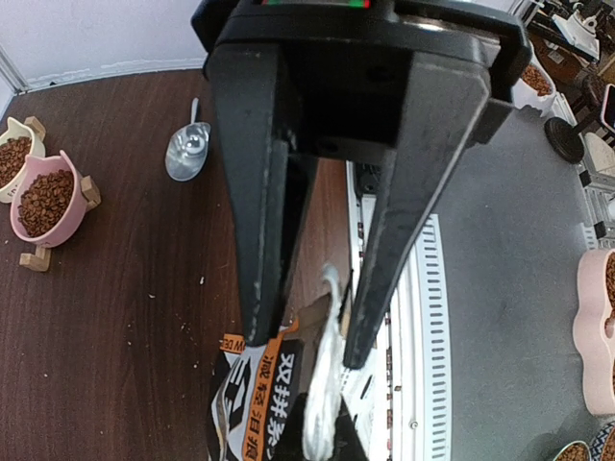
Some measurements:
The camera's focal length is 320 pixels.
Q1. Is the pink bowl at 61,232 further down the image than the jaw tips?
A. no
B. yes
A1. A

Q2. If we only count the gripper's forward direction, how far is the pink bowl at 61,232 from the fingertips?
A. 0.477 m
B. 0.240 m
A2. B

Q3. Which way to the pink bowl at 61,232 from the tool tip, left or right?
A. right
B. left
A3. B

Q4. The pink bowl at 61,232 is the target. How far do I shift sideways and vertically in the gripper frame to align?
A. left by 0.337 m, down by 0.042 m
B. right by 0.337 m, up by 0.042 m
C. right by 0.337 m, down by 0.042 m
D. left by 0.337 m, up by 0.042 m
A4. A

